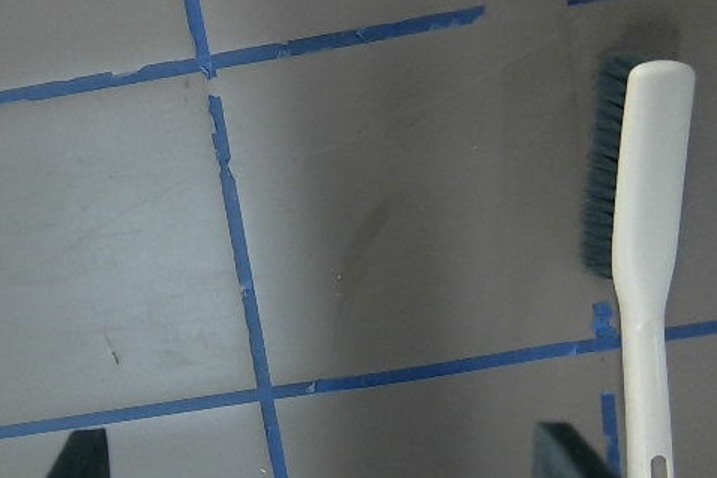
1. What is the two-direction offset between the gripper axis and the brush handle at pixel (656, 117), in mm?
It's 215 mm to the right and 75 mm up.
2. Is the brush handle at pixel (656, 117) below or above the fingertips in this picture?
The brush handle at pixel (656, 117) appears above the fingertips in the picture.
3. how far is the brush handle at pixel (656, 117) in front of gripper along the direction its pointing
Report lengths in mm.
About 257 mm.
